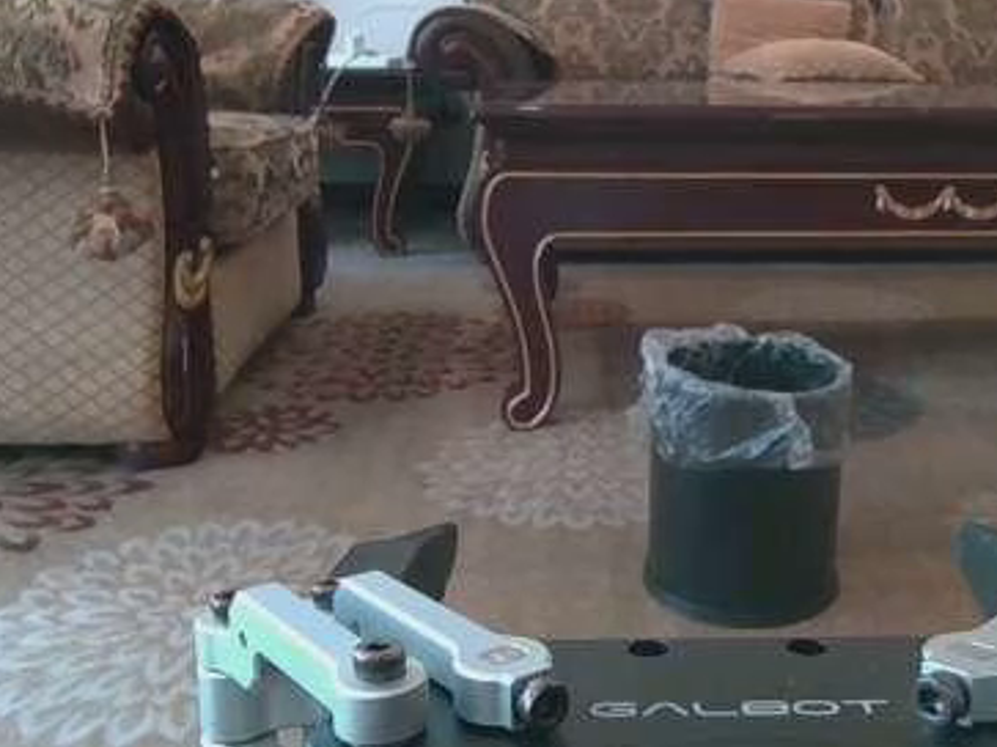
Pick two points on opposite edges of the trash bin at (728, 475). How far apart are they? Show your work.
True size: about 20.3 cm
Endpoints: (652, 475), (839, 475)
Size in pixels = 839 - 652 = 187 px
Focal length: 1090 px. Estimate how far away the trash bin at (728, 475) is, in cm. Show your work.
Depth = focal length * true size / size in pixels = 1090 * 20.3 / 187 = 118.3 cm
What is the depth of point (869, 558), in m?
1.325
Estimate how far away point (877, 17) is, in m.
3.484
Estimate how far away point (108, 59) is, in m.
1.266
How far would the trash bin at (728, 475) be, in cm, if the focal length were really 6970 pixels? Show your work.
Depth = focal length * true size / size in pixels = 6970 * 20.3 / 187 = 756.6 cm
